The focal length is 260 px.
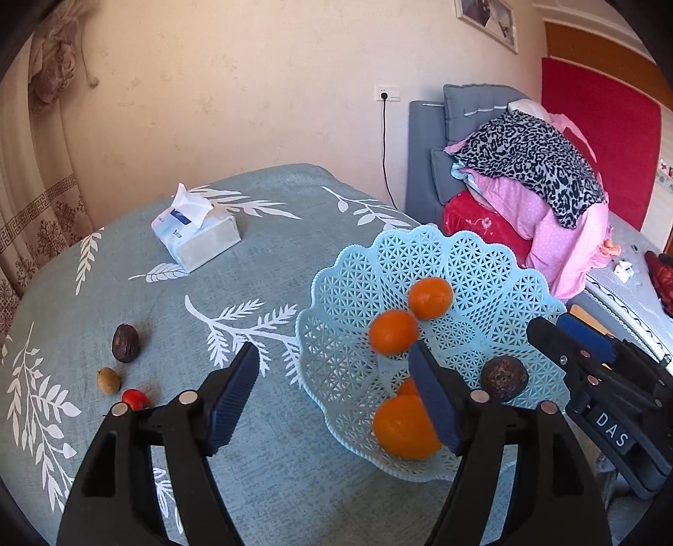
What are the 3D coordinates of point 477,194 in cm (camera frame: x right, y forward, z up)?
(76.1, 117.6, 44.2)

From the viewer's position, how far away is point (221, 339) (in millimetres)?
222

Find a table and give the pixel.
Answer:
(261, 420)

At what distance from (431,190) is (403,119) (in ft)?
1.507

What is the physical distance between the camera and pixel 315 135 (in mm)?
1097

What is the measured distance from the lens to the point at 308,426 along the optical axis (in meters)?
0.165

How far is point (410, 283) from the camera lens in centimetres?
24.3

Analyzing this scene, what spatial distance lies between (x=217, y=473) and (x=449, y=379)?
0.171 m

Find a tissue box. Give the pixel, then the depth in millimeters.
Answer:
(196, 235), 282 millimeters

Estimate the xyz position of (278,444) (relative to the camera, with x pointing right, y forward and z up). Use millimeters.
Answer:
(-39, 154, -118)

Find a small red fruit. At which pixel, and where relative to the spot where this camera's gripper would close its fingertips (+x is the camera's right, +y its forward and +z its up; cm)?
[135,398], offset (-16.5, 2.0, -6.6)

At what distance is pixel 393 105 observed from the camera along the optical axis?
118.8cm

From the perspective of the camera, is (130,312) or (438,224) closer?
(130,312)

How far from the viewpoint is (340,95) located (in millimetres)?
1031

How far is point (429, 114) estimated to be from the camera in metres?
1.208

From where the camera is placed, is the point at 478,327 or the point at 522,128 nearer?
the point at 478,327

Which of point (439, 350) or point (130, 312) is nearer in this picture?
point (439, 350)

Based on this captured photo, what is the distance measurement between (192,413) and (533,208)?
4.242 ft

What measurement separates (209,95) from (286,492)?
1.170 meters

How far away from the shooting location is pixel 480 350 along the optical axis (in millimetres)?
196

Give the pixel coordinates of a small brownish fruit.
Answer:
[108, 380]
